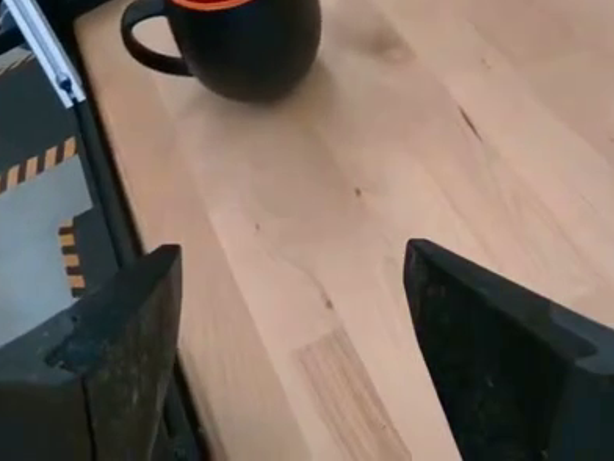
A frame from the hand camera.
Question: If the handle at <146, 7> were pushed sideways toward the image's middle, would it go left or right?
Answer: right

Question: Seen from the camera, would moving leftward make the gripper's sideways miss of the handle at <146, 7> worse?
Answer: no

